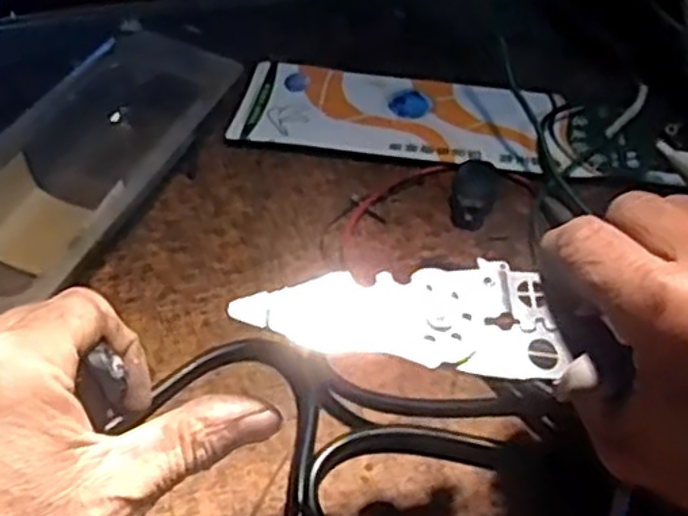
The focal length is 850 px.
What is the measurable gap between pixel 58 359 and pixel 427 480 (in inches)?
6.54

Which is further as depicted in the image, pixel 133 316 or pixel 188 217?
pixel 188 217

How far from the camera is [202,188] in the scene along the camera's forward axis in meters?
0.485

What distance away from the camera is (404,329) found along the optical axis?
28.6cm

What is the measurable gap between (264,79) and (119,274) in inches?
7.24

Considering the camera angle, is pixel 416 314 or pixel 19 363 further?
pixel 416 314

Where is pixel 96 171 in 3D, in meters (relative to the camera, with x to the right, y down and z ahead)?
(-0.147, -0.052, 0.507)

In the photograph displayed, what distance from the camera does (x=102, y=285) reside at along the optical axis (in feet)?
1.423

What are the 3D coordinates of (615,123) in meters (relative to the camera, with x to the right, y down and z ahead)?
(0.163, -0.081, 0.508)

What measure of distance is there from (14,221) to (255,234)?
0.129 m

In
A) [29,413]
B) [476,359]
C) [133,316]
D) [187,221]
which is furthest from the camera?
[187,221]

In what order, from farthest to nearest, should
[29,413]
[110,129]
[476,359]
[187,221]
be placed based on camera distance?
1. [110,129]
2. [187,221]
3. [476,359]
4. [29,413]

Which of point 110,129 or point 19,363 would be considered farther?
point 110,129

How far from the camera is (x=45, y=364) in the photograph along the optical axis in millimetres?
258

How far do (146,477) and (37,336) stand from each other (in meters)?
0.056

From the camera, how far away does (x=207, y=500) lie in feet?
1.157

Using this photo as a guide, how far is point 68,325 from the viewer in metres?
0.271

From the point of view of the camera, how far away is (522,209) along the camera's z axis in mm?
473

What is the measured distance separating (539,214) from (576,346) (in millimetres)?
185

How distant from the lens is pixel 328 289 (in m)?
0.291

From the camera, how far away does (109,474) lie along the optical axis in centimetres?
26.8

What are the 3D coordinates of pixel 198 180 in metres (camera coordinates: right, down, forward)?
(-0.084, -0.045, 0.491)

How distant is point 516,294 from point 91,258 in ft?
0.787
